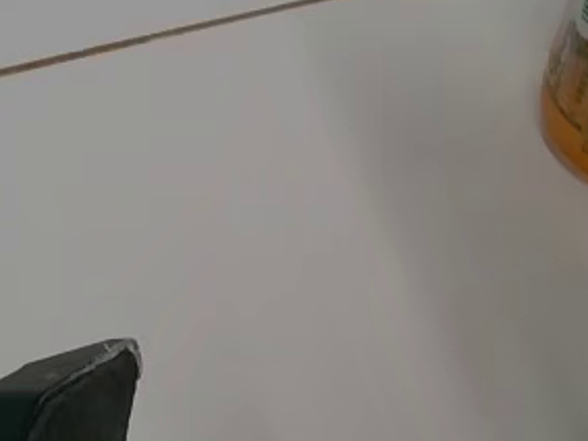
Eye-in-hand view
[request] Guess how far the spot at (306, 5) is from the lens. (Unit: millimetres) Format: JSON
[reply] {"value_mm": 303}
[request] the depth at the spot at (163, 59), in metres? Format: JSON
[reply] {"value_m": 0.290}
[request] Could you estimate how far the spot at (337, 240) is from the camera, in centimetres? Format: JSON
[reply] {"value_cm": 24.0}
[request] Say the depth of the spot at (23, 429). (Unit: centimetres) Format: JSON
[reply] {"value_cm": 7.1}
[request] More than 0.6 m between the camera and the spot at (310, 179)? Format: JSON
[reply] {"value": false}
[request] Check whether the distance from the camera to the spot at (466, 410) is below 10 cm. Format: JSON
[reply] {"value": false}
